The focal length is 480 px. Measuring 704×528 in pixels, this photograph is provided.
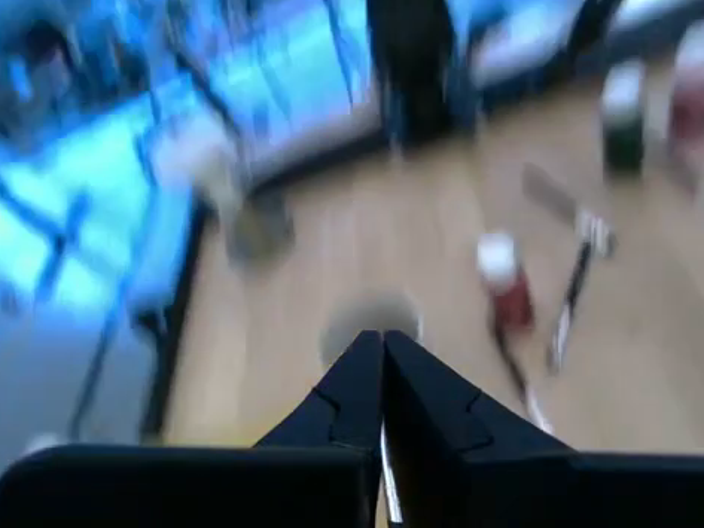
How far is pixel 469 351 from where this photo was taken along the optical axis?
0.43 m

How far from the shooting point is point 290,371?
50.2 cm

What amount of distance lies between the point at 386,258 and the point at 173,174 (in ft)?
0.82

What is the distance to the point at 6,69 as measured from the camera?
99.28 inches

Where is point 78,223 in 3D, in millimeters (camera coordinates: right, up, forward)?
(-1672, 245, 2864)

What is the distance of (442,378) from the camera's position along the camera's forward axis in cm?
8.0

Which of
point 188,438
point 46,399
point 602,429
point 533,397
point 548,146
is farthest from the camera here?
point 46,399

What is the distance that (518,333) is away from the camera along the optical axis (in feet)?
1.39

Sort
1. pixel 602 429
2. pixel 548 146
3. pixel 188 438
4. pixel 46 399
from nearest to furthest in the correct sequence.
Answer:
pixel 602 429
pixel 188 438
pixel 548 146
pixel 46 399

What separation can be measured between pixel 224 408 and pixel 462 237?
31.2cm

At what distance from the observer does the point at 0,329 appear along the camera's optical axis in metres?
2.52

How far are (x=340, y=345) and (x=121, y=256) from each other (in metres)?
2.40

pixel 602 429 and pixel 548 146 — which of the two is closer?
pixel 602 429

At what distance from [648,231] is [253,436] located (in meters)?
0.41

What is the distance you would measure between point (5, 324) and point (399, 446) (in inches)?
121.70

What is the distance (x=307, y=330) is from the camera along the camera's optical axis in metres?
0.53

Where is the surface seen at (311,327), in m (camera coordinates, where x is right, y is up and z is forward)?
(-0.044, -0.070, 0.526)

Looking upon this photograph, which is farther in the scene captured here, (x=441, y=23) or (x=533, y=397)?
(x=441, y=23)

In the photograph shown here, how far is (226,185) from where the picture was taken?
55.5 cm

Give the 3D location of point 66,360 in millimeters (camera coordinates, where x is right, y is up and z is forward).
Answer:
(-1286, -436, 2100)

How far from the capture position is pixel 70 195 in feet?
10.21

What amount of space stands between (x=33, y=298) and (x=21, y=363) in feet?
1.53
